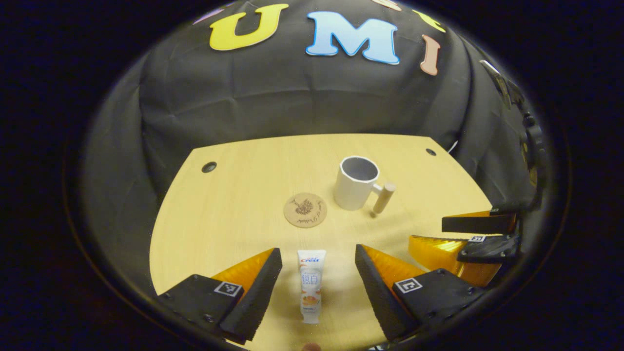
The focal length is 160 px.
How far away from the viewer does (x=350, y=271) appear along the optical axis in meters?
0.248

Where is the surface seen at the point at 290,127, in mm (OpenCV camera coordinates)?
(-99, -268, 680)

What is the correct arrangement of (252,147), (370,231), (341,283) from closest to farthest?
(341,283), (370,231), (252,147)

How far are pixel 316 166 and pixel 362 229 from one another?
0.253 meters

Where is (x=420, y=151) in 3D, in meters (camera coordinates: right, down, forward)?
(0.495, -0.139, 0.582)

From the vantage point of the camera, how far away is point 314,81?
1.761 ft

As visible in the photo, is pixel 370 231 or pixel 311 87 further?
pixel 311 87

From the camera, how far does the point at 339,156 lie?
52.7 centimetres

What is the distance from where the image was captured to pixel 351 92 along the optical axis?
56.7 centimetres

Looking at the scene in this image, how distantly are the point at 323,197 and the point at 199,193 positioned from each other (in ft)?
1.217

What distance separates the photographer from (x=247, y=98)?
1.805ft

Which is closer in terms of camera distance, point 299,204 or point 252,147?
point 299,204

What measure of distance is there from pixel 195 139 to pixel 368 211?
87.7 centimetres

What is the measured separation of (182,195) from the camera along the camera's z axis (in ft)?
1.223

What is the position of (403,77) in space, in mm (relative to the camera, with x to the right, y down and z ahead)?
(429, -542, 489)

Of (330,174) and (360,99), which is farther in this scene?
(360,99)

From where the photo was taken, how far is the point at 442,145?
2.410 ft

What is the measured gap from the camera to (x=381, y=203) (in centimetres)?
29.8

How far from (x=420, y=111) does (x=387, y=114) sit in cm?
22.3

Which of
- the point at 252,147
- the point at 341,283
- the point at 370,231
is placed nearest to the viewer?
the point at 341,283

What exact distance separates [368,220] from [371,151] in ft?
1.067

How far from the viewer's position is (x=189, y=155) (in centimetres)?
55.2

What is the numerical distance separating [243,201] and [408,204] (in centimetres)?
44.2
